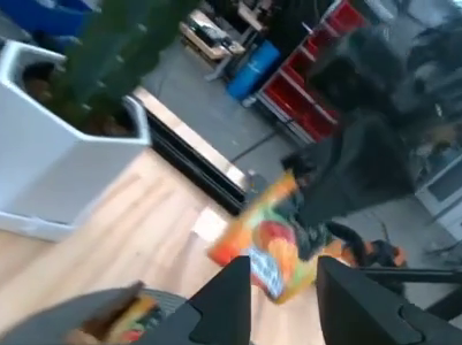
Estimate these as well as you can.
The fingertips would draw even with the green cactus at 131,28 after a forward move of 22 centimeters.
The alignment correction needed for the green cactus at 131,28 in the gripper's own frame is 10 centimeters to the left and 9 centimeters up.
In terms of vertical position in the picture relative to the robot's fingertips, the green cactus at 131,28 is further up.
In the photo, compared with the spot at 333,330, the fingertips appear higher.
